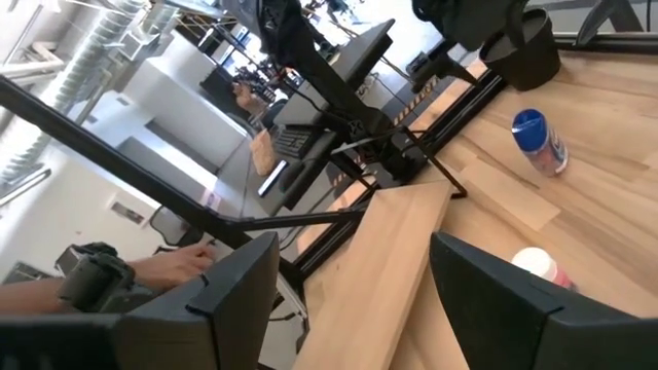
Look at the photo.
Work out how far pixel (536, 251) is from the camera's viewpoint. 34.8 cm
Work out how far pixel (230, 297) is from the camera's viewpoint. 6.5 cm
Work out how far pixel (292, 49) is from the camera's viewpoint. 56.2 cm
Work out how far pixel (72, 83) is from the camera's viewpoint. 411.0 cm
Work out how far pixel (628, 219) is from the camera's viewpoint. 37.3 cm
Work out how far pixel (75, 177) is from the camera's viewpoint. 417.1 cm
